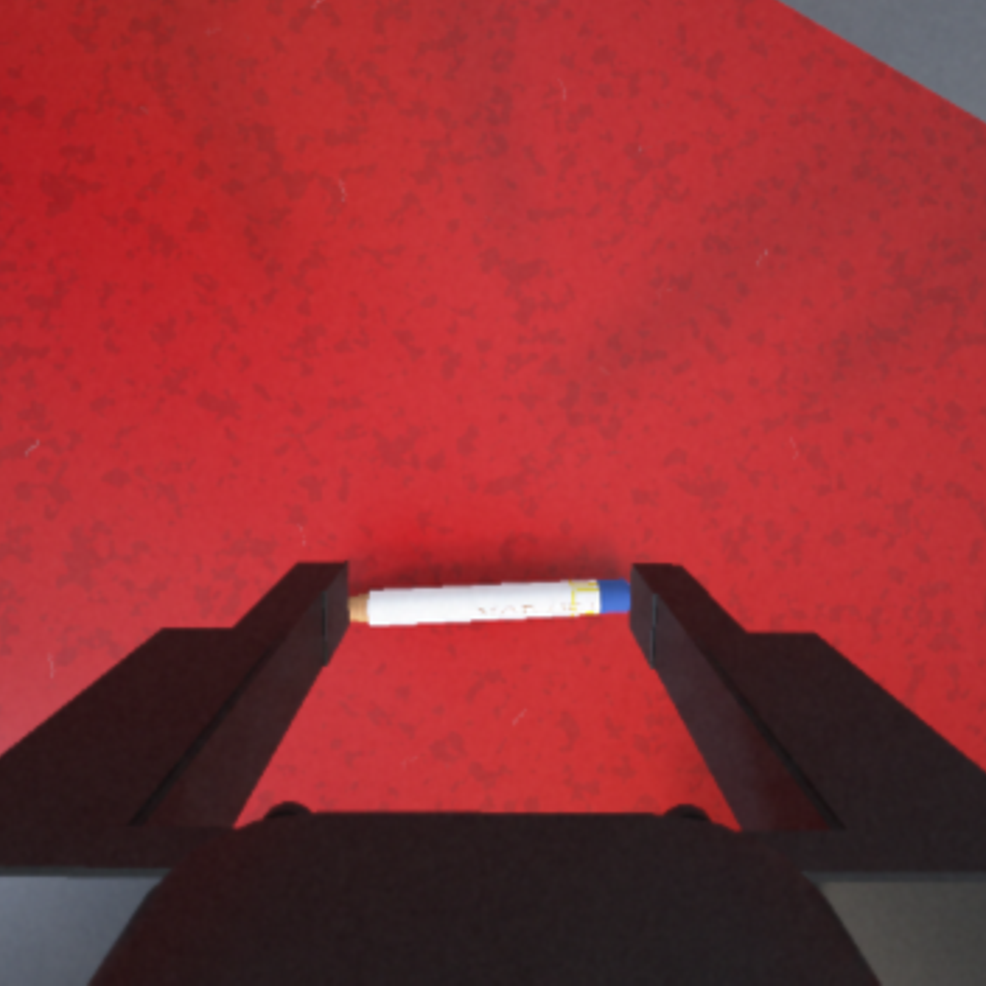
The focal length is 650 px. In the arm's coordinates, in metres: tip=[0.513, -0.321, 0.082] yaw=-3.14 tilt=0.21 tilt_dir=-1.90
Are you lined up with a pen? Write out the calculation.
Pen: pixel (491, 600)
Spot straight below the gripper: (476, 566)
Error right in the image ≈ 0.004 m
Error up in the image ≈ -0.009 m
Image right, in the arm's axes = (cos(yaw), sin(yaw)) = (cos(-3.14), sin(-3.14)) = (-1.000, -0.002)
Image up, in the arm's axes = (-sin(yaw), cos(yaw)) = (0.002, -1.000)
Move = error right × image right + error up × image up = 0.004 × (-1.000, -0.002) + (-0.009) × (0.002, -1.000) = (-0.004, 0.009) m
Target = tip + move = (0.513, -0.321) + (-0.004, 0.009) = (0.509, -0.312) m
Distance to move = √((-0.004)² + 0.009²) = 0.010 m
Lined up (within 0.02 m)? 0.010 < 0.02, so yes
